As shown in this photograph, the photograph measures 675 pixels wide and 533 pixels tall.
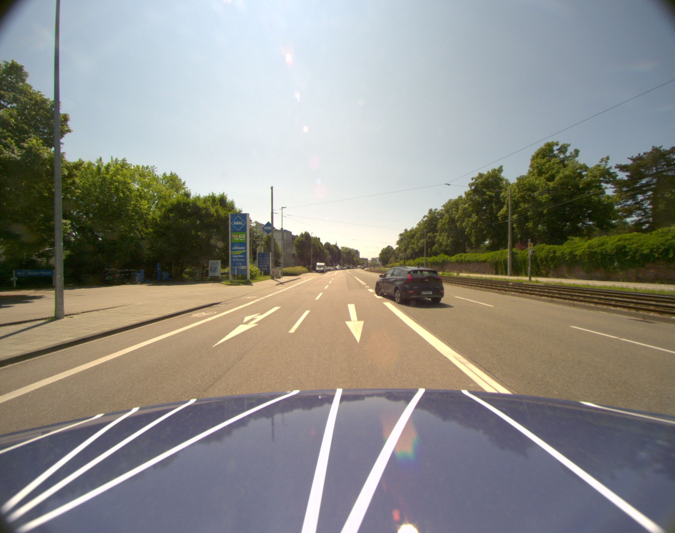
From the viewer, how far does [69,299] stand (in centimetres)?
1367

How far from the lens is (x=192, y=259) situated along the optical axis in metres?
29.6

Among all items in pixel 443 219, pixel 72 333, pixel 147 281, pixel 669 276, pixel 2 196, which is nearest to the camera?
pixel 72 333

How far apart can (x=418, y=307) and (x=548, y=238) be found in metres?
28.8

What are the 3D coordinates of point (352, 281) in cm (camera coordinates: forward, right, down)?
(2639, 166, 160)

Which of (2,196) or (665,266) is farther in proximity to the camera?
(665,266)

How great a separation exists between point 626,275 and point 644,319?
15616 mm

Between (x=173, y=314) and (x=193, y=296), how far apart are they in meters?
5.20

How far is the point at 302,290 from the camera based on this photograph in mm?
17700

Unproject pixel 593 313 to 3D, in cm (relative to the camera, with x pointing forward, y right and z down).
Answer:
(819, 870, 160)

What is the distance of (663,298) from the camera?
11384 mm

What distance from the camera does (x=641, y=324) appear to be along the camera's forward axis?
6.86 meters

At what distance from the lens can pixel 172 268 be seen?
35659 millimetres

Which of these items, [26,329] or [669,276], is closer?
[26,329]

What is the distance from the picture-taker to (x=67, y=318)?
7997 mm

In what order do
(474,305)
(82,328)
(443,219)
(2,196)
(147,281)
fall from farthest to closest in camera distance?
(443,219) → (147,281) → (2,196) → (474,305) → (82,328)

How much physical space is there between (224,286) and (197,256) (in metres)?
10.8

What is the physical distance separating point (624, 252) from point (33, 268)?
5073cm

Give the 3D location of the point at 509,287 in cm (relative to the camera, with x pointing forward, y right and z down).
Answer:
(1856, 1323, 163)

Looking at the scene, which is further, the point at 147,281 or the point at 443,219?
the point at 443,219

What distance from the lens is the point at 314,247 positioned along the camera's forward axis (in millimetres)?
67623

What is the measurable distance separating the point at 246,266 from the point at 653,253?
3094cm

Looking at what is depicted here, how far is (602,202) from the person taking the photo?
24.6 meters
